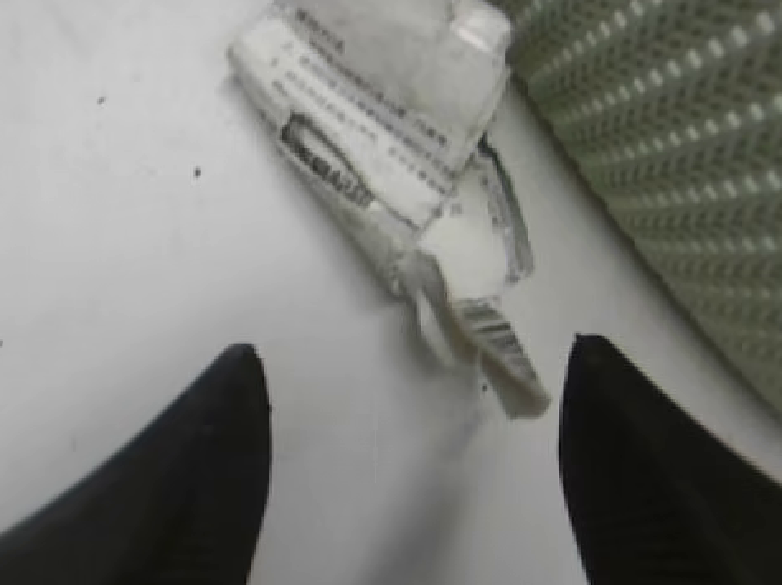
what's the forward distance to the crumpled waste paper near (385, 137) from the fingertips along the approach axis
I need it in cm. 4.3
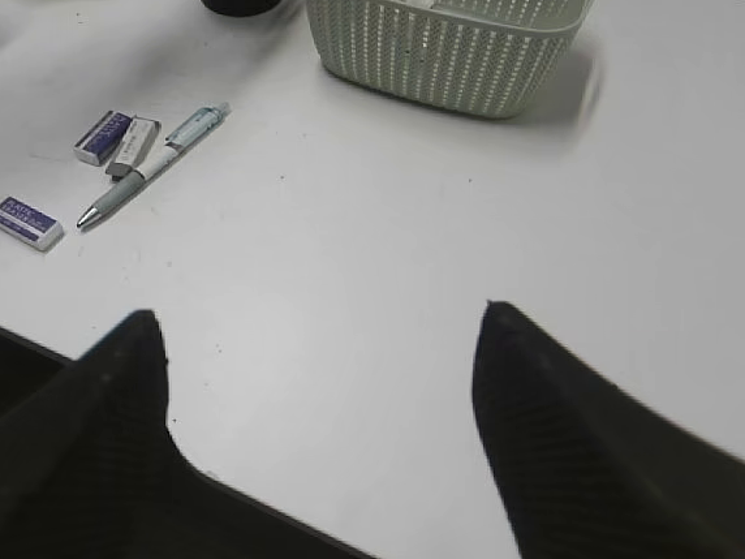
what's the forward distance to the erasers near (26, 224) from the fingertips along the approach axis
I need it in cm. 27.4
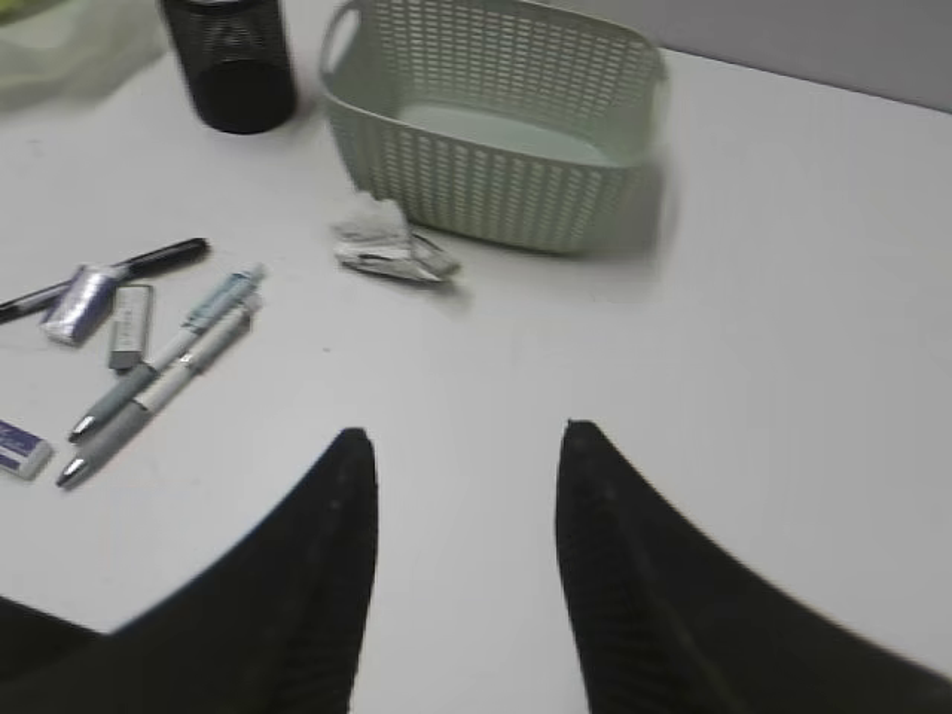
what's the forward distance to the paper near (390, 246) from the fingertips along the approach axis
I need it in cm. 33.4
